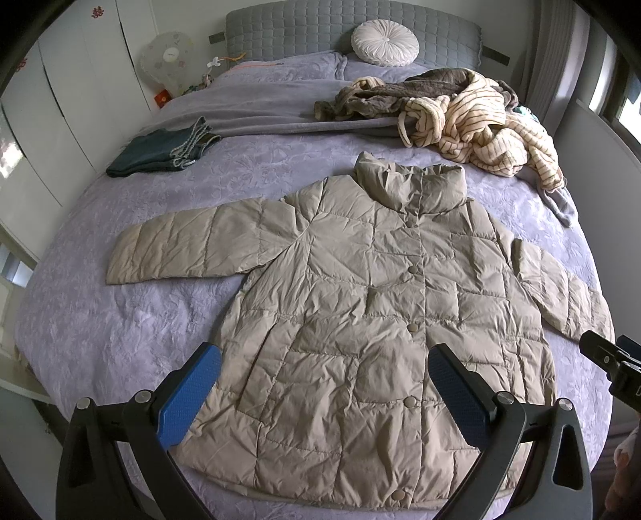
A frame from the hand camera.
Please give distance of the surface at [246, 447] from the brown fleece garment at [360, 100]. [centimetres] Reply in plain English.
The actual distance between the surface at [246, 447] and the brown fleece garment at [360, 100] is close to 74.0 cm.

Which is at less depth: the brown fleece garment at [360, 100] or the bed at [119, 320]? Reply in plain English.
In this photo, of the brown fleece garment at [360, 100] and the bed at [119, 320], the one closer to the camera is the bed.

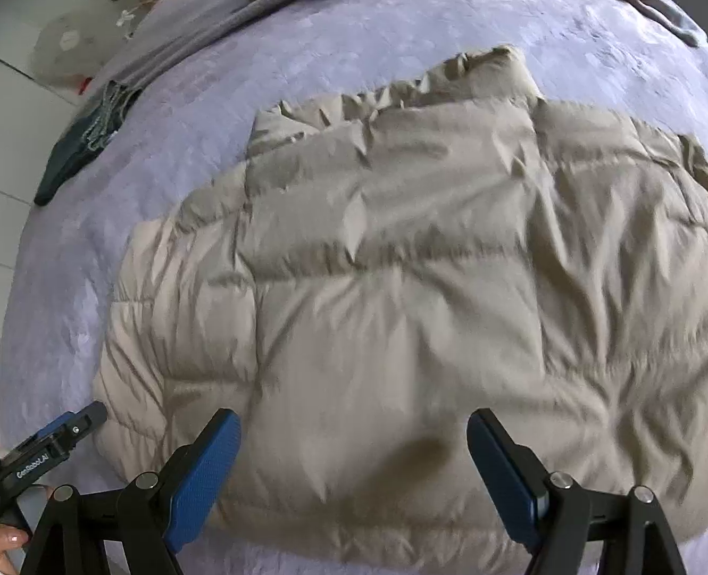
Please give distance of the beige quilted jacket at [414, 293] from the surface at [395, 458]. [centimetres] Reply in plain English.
The actual distance between the beige quilted jacket at [414, 293] and the surface at [395, 458] is close to 6.8 cm.

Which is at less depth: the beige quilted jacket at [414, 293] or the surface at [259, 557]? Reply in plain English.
In this photo, of the beige quilted jacket at [414, 293] and the surface at [259, 557], the one closer to the camera is the beige quilted jacket at [414, 293].

